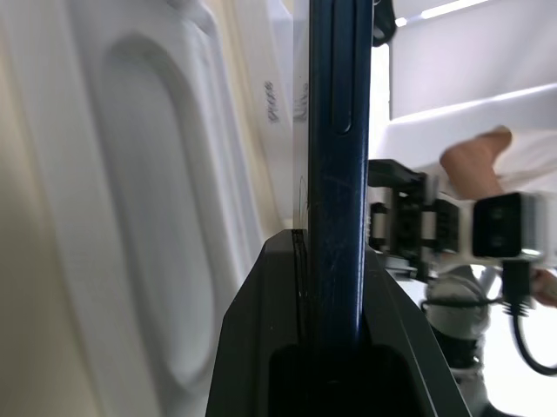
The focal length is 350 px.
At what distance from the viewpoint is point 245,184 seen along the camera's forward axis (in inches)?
10.86

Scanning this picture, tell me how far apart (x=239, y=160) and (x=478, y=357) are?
0.305m

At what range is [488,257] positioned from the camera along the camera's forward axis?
0.707 ft

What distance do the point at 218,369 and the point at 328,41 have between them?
5.8 cm

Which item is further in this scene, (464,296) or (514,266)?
(464,296)

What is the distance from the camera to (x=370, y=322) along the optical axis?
0.062 m

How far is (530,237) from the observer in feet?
0.648

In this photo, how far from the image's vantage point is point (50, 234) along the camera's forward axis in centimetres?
11.5

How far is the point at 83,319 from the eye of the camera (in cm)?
12.0

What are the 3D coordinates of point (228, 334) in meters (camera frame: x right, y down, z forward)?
(-0.009, 0.022, 0.061)

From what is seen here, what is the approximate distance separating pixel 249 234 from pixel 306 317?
0.207m

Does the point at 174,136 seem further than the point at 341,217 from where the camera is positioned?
Yes

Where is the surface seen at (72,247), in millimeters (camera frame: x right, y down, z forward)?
(-73, 13, 121)

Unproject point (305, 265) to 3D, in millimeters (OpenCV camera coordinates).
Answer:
(6, 12, 72)

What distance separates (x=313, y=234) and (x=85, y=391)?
0.359 ft

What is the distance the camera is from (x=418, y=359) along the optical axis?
0.057 m

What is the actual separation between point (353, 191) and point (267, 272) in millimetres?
25

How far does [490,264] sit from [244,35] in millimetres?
300

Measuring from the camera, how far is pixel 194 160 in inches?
8.50

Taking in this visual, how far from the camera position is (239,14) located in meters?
0.340

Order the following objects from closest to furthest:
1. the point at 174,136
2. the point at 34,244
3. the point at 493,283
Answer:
the point at 34,244
the point at 174,136
the point at 493,283

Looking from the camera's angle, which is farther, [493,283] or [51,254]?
[493,283]

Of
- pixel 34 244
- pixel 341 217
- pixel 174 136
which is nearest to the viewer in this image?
pixel 341 217
